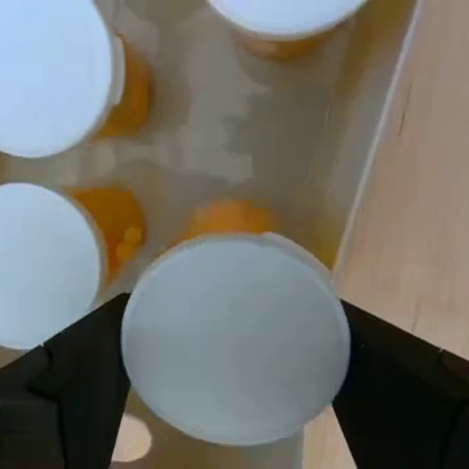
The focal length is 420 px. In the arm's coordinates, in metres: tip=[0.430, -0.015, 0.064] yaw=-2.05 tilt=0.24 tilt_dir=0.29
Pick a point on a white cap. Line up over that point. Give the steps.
White cap: at (141, 341)
Where the gripper would land: (211, 312)
Error right in the image ≈ -0.011 m
Error up in the image ≈ 0.003 m
Image right, in the arm's axes = (cos(yaw), sin(yaw)) = (cos(-2.05), sin(-2.05)) = (-0.461, -0.887)
Image up, in the arm's axes = (-sin(yaw), cos(yaw)) = (0.887, -0.461)
Move = error right × image right + error up × image up = -0.011 × (-0.461, -0.887) + 0.003 × (0.887, -0.461) = (0.008, 0.008) m
Target = tip + move = (0.430, -0.015) + (0.008, 0.008) = (0.438, -0.007) m
Length of the move = √(0.008² + 0.008²) = 0.011 m
Lined up already (within 0.02 m)? 0.011 < 0.02, so yes
